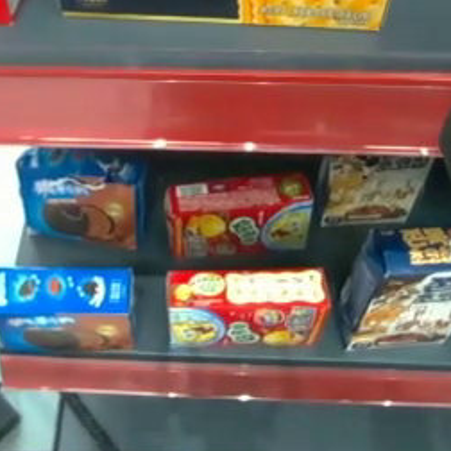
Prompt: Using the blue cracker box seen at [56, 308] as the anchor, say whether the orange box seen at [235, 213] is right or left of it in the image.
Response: right

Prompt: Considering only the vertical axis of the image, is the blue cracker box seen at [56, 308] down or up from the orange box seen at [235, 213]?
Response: down

